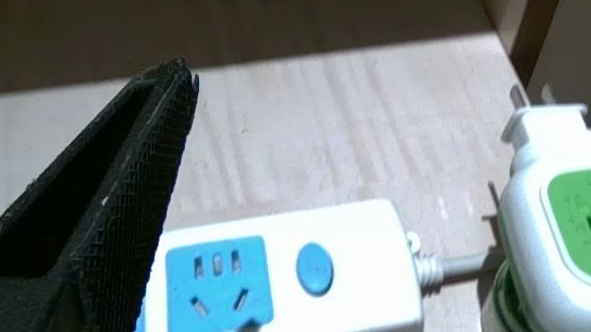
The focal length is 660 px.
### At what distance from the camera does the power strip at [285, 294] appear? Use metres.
0.241 metres

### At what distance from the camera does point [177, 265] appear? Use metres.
0.248 metres

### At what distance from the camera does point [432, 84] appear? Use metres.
0.328 metres

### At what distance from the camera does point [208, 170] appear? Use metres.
0.307 metres

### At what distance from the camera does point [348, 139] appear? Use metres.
0.313 metres

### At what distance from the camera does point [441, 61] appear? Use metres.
0.336 metres

